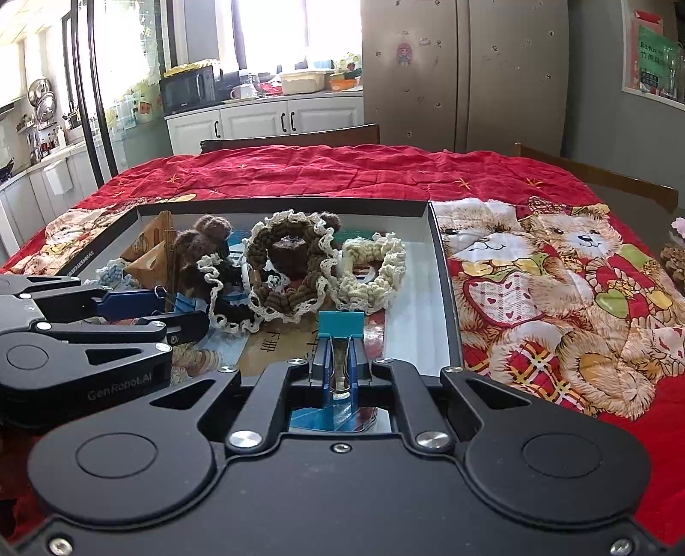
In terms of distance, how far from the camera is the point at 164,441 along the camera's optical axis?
4.9 centimetres

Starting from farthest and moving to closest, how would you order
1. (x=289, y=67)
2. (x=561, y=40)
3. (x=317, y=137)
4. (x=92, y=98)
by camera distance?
1. (x=289, y=67)
2. (x=92, y=98)
3. (x=561, y=40)
4. (x=317, y=137)

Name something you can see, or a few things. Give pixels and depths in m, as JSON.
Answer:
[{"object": "teal clip", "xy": [342, 323], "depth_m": 0.166}]

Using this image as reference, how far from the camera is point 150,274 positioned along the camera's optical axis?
0.20 meters

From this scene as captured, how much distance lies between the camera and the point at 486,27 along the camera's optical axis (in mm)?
905

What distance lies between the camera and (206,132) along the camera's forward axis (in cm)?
177.1

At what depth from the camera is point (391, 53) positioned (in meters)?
1.07

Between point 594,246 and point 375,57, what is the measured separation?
118.9cm

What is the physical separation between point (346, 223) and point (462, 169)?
0.26 m

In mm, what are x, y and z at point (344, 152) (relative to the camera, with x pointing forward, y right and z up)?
(503, 6, 193)

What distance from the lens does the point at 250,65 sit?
75.19 inches

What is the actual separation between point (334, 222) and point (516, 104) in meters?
1.29

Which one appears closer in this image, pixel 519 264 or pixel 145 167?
pixel 519 264

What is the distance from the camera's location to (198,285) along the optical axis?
0.716 feet

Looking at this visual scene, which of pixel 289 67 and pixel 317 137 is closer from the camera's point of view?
pixel 317 137

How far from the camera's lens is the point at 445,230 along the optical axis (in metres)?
0.29

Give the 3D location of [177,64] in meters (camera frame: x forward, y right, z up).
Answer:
(1.805, -1.236, 1.546)

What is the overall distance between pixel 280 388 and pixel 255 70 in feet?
7.56
